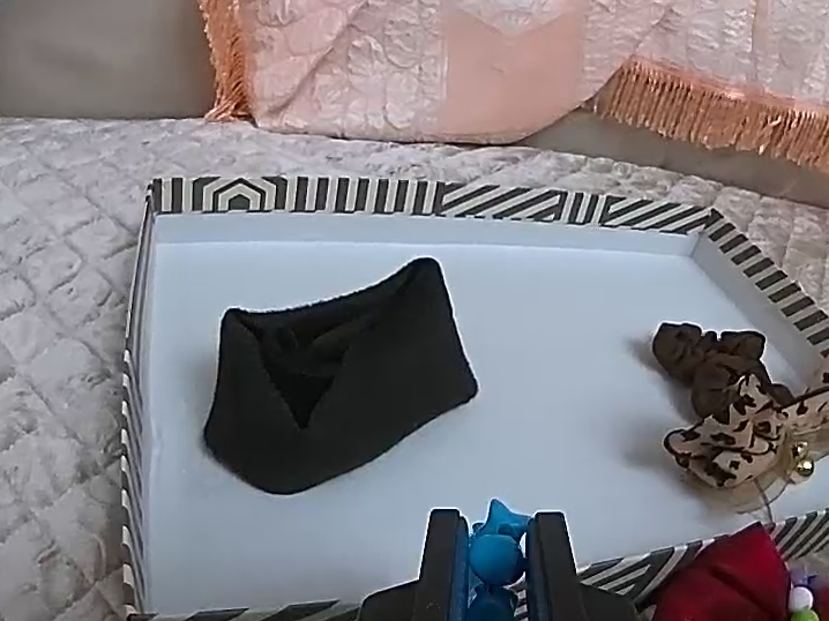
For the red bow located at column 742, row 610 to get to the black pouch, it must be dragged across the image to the left.
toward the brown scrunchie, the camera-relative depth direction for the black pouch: farther
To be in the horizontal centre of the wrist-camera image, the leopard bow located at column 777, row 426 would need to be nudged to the left.
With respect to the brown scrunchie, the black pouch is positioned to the left in the frame.
